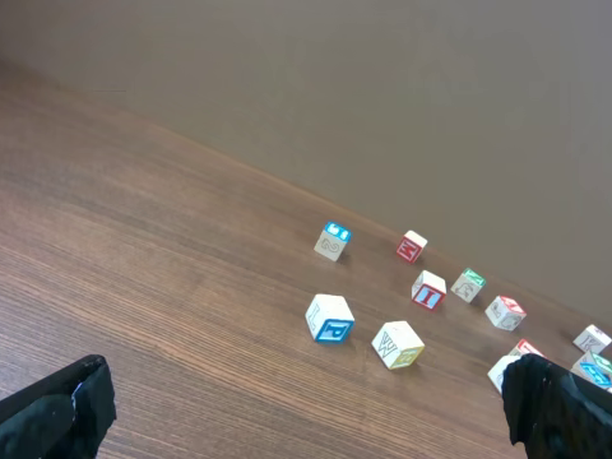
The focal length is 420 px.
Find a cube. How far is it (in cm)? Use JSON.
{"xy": [398, 344], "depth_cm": 36.6}
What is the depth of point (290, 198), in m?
0.584
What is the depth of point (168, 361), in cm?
29.0
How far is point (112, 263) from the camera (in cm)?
34.5
